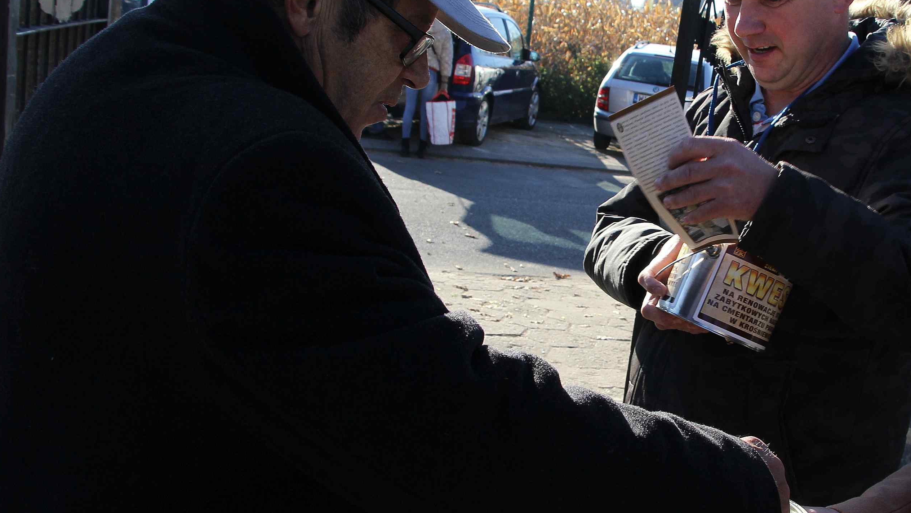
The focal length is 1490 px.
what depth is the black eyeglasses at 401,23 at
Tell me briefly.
Looks like 1.29 m.

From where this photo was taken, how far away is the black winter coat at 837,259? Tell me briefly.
About 1.56 m.

